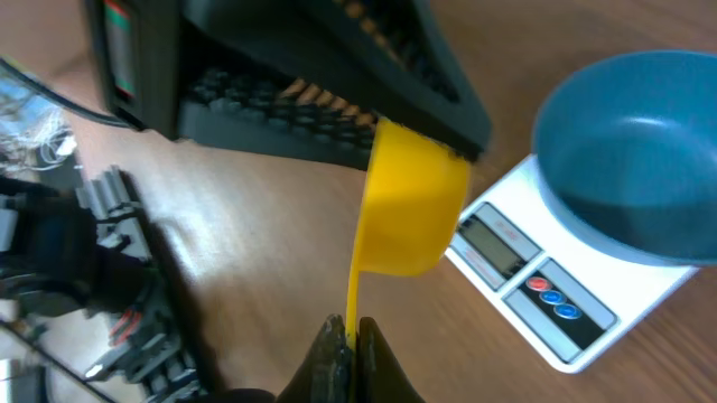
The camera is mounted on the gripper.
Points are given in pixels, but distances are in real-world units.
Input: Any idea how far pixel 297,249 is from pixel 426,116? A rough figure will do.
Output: roughly 13 in
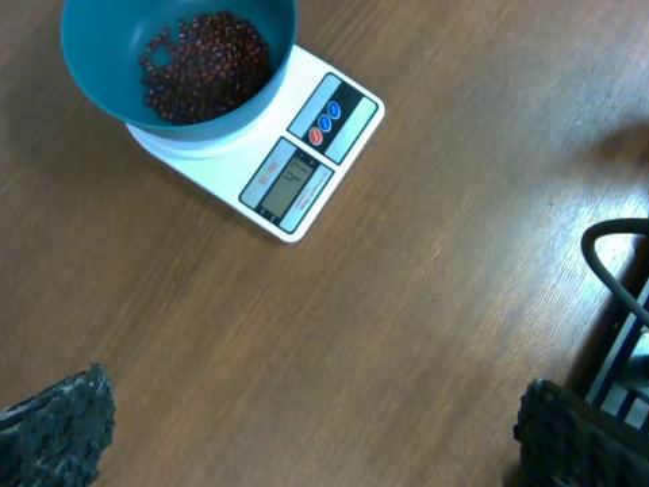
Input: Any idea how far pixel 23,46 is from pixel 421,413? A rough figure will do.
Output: roughly 20 in
